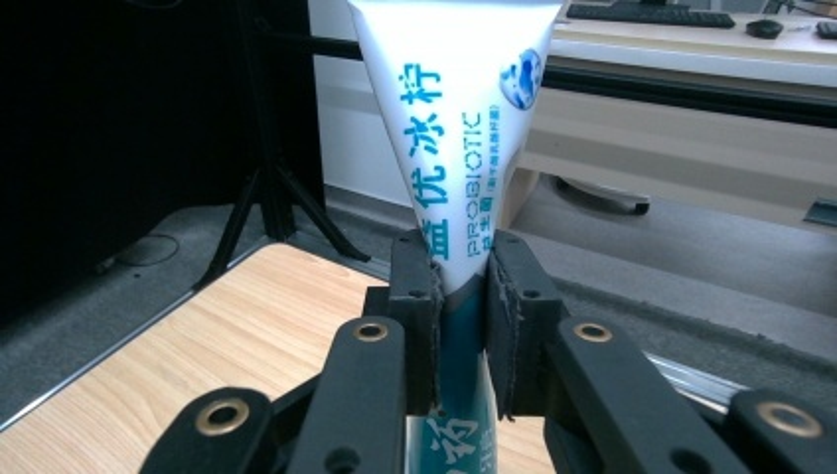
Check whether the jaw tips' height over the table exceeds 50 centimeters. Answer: no
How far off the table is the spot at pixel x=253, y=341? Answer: 0.0 centimeters
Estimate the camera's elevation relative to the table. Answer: 33.3 centimeters
